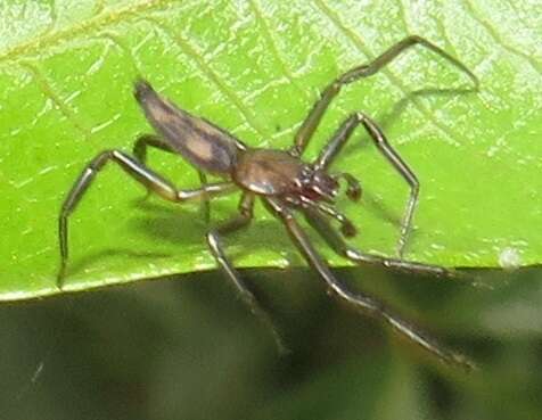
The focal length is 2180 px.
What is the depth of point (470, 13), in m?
0.088
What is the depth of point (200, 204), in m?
0.094
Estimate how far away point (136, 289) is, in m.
0.113
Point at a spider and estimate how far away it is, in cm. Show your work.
Location: (276, 189)
Edge pixels: (101, 151), (453, 274)
Span in pixels = sqrt((453 - 101)**2 + (274 - 151)**2) = 373 px
True span ~ 1.6 cm
Depth = focal length * true span / span in pixels = 2180 * 1.6 / 373 = 9.4 cm
